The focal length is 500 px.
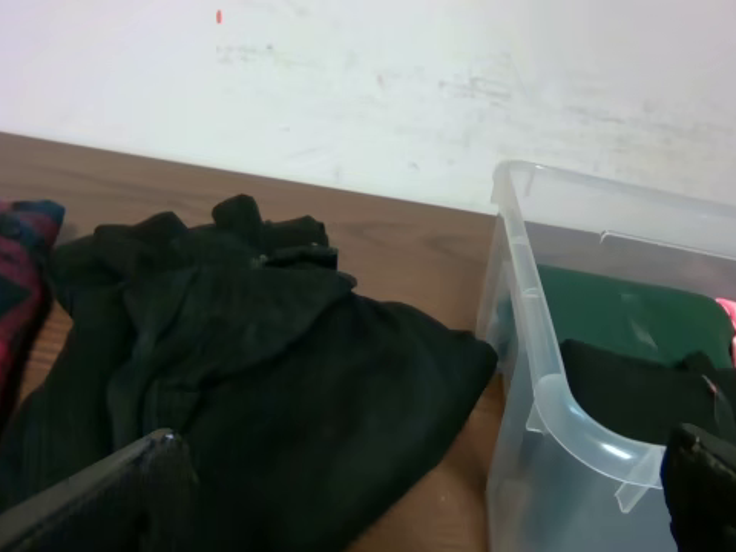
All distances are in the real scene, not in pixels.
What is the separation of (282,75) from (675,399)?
1.608 feet

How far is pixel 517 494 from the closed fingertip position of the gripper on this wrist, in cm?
15.7

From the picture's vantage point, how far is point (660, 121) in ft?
1.756

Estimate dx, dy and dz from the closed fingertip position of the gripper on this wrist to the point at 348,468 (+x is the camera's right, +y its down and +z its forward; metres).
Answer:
(-0.017, 0.059, 0.146)

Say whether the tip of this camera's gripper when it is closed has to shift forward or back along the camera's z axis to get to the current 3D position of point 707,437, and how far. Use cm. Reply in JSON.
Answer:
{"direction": "back", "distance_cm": 1.8}

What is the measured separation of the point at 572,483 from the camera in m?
0.167

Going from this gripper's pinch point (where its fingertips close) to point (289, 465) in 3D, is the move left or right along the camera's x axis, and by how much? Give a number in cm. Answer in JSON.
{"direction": "left", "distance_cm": 4.5}

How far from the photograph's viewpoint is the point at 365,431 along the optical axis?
25.6cm

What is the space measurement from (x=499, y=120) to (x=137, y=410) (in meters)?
0.472

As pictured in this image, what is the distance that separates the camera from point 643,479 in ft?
0.469

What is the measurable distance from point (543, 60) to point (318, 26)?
241 mm

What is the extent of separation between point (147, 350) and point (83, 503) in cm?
20.8

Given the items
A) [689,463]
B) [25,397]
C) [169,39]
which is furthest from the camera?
[169,39]

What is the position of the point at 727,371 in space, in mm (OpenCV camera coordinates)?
(217, 58, 280)

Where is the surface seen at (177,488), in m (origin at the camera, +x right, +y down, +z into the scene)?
(-0.036, 0.040, 0.097)

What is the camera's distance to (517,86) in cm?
53.3

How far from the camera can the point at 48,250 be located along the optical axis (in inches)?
14.82

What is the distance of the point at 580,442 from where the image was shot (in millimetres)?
149

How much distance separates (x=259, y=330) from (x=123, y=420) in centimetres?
7.7

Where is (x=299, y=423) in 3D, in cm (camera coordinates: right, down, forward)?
(-3.3, 7.4, 25.2)

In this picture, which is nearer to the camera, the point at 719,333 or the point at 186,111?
the point at 719,333

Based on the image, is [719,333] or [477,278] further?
[477,278]

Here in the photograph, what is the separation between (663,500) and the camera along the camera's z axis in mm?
155

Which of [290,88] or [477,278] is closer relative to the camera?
[477,278]

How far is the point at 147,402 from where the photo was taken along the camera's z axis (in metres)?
0.237

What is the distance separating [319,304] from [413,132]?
0.340m

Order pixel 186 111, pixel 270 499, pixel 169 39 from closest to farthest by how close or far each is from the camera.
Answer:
pixel 270 499, pixel 169 39, pixel 186 111
